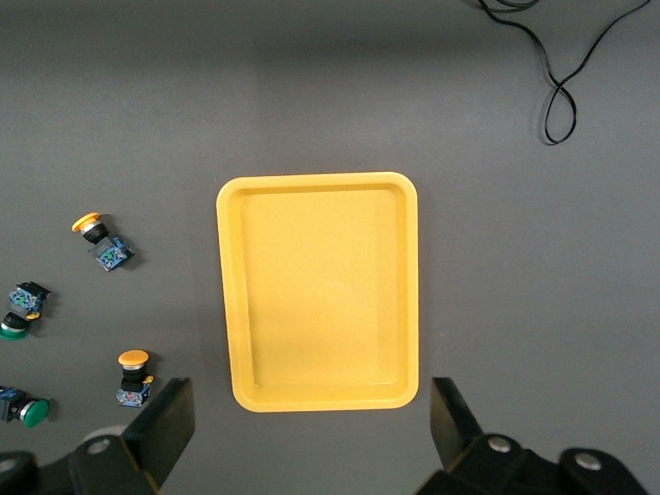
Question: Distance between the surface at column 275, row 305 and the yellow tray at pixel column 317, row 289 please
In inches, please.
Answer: about 2.6 inches

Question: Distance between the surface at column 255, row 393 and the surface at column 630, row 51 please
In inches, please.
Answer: about 27.2 inches

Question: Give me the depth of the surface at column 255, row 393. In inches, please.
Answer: about 23.4 inches

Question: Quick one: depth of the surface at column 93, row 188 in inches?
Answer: about 22.5 inches

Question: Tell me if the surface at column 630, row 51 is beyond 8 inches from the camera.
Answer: yes

